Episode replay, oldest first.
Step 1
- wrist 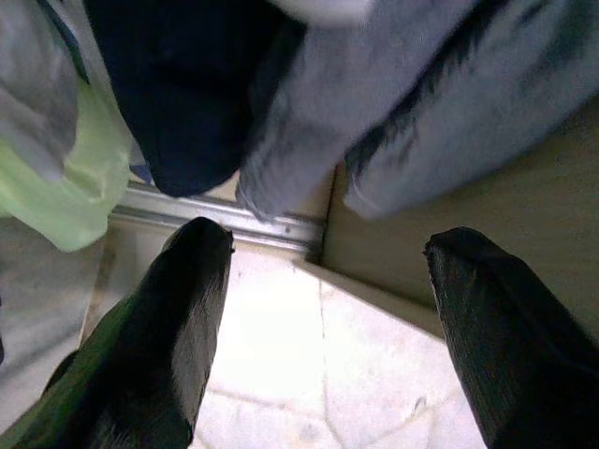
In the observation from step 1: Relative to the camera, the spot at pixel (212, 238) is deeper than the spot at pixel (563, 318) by 3 centimeters.
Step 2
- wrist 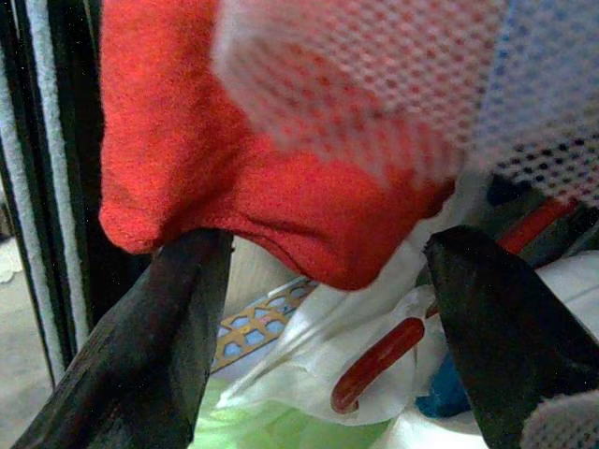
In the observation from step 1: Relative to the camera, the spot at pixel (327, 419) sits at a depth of 72 centimeters.
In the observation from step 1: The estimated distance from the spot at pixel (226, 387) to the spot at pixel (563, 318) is 71 centimeters.
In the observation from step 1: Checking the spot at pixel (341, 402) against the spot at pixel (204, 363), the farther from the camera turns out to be the spot at pixel (341, 402).
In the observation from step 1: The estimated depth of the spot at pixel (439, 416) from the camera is 75 centimeters.
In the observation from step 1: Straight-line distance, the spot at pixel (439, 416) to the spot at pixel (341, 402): 21 centimeters.
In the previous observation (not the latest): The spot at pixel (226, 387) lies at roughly 69 centimeters from the camera.
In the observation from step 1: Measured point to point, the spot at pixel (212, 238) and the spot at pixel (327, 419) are 74 centimeters apart.
